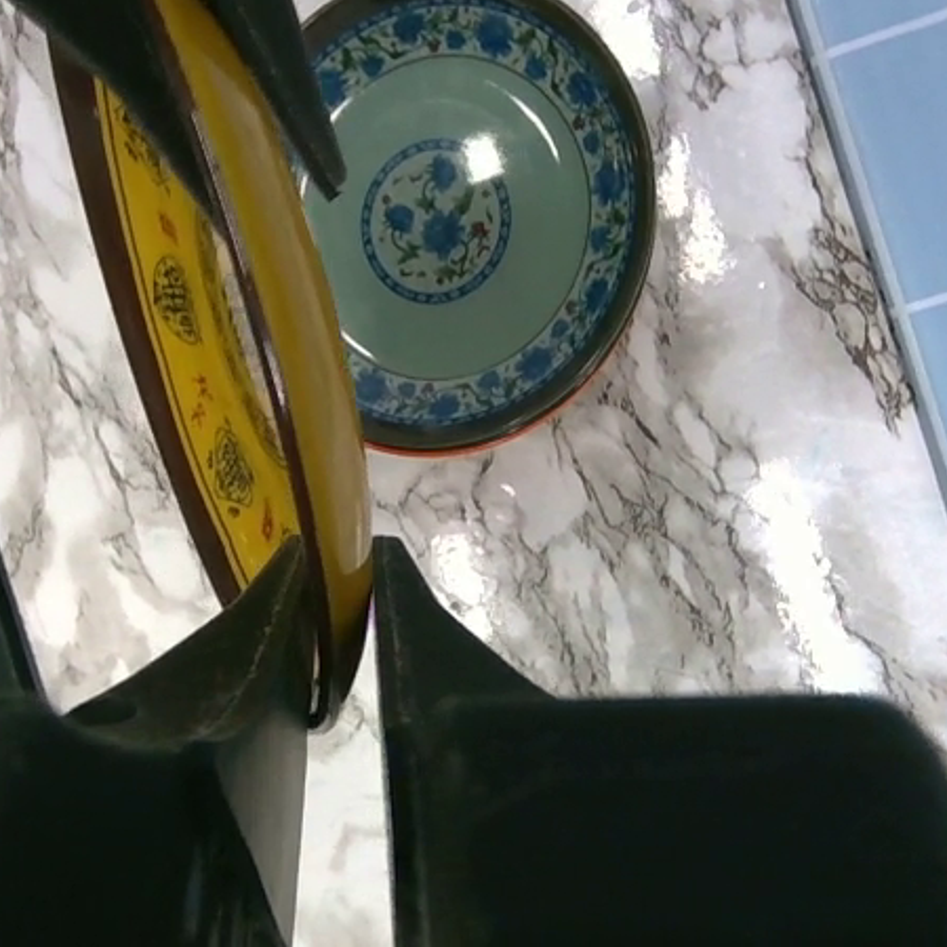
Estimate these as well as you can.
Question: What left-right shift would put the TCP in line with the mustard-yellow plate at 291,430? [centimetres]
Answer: left: 0.5 cm

